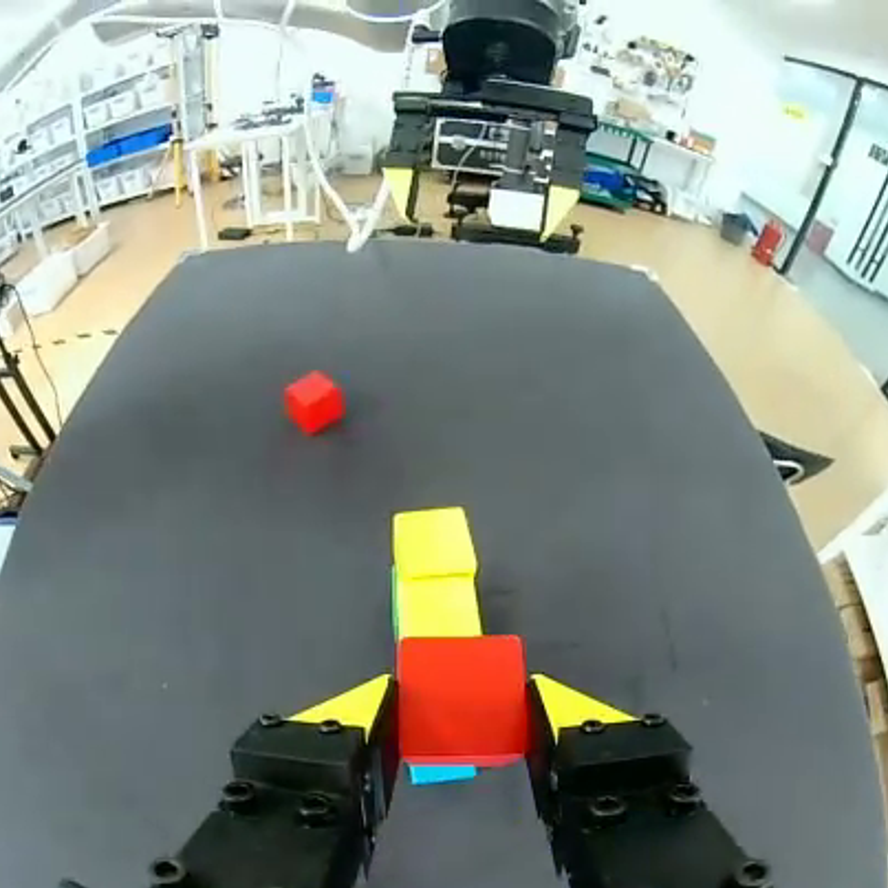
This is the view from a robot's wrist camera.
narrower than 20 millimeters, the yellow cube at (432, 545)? No.
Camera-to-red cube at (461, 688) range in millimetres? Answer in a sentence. Measured from the camera, the red cube at (461, 688) is 112 millimeters away.
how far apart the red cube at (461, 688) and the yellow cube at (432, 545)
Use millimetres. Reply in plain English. Straight-line distance, the red cube at (461, 688) to the yellow cube at (432, 545): 82 millimeters.
